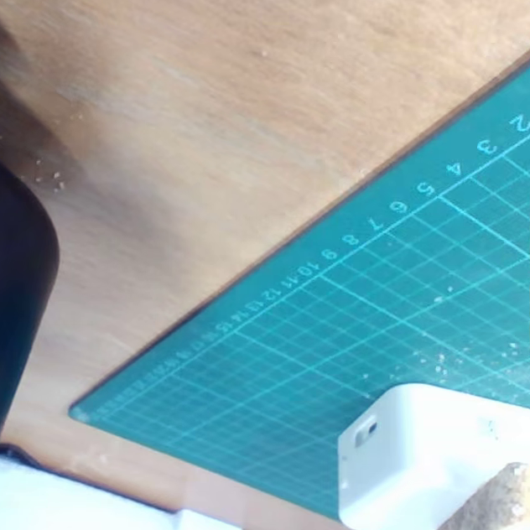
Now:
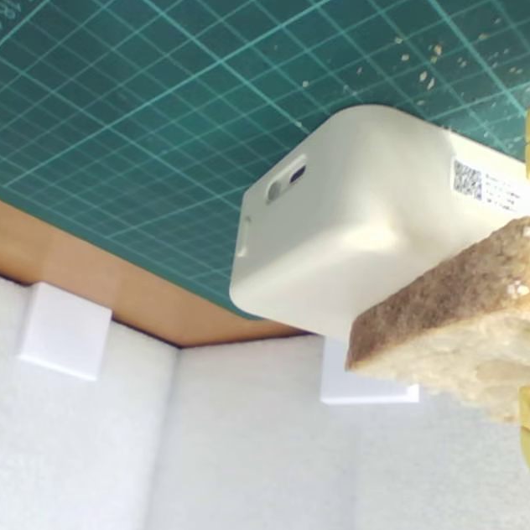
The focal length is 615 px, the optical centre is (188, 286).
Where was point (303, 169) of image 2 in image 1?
[375, 425]
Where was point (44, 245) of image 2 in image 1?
[190, 480]
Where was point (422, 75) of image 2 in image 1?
[437, 368]
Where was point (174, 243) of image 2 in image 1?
[290, 473]
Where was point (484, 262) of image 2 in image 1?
[497, 492]
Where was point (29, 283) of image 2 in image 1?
[175, 511]
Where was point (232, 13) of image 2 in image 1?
[314, 347]
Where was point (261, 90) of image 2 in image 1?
[338, 380]
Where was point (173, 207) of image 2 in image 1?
[287, 448]
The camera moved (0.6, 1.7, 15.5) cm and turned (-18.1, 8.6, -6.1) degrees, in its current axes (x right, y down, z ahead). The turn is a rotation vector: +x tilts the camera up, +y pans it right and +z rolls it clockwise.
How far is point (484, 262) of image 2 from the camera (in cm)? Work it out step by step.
Same point in image 1: (497, 492)
Lens distortion: too large to triangulate
Depth ~ 20.0 cm
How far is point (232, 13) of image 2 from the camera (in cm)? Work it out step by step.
Same point in image 1: (314, 347)
Lens distortion: small
Corrected for the turn = (314, 347) rotated by (18.1, -8.6, 6.1) degrees = (224, 159)
Disparity in y = 159 - 13 = 146 px
Pixels from centre = 159 - 286 = -127 px
Depth = (focal length * move down - pixels from centre * move ahead) / disparity = (615 * 1.7 - (-127) * 15.5) / 146 = (1045.5 - (-1968.5)) / 146 = 3014 / 146 = 20.6 cm
